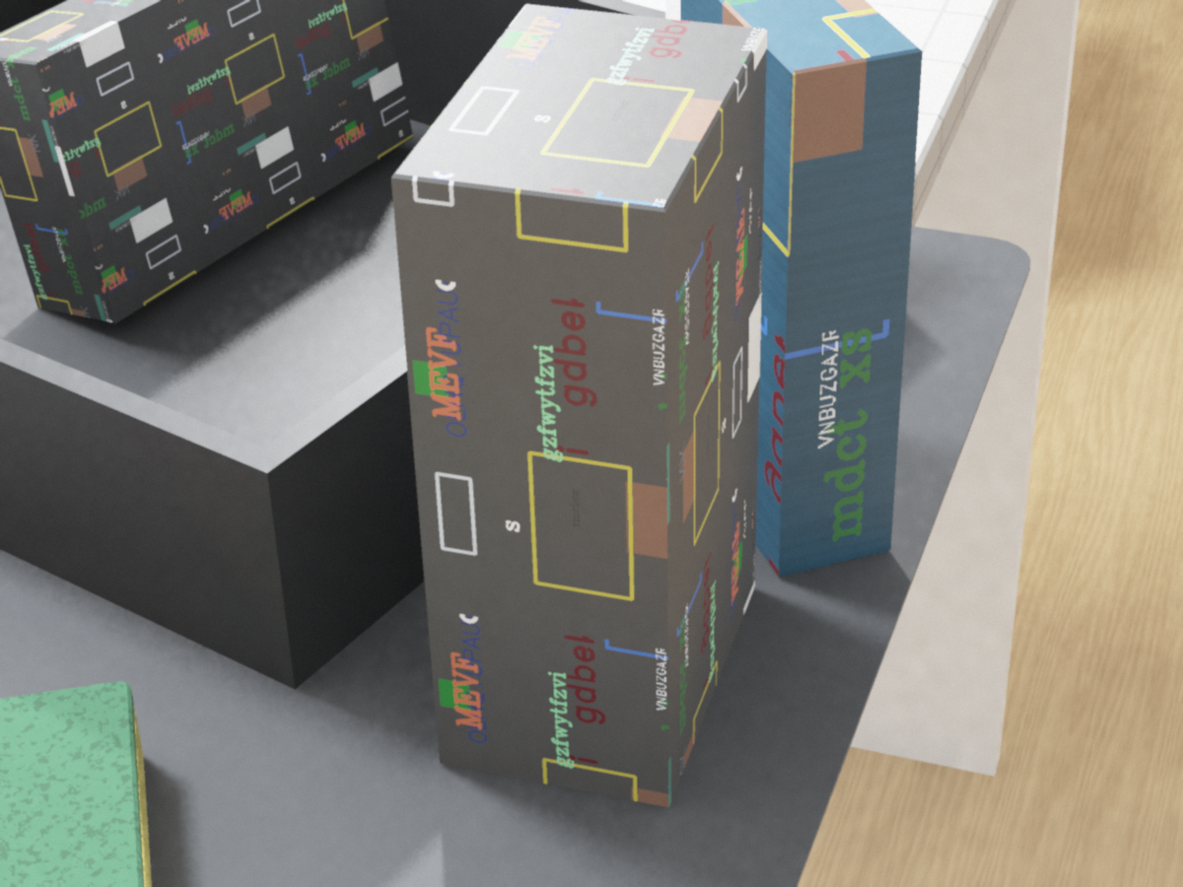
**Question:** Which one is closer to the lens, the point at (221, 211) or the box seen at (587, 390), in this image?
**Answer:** box seen at (587, 390)

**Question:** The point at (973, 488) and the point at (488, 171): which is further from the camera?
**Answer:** point at (973, 488)

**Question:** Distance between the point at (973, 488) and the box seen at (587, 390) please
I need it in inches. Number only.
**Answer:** 36.9

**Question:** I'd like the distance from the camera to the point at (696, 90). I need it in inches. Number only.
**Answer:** 21.4

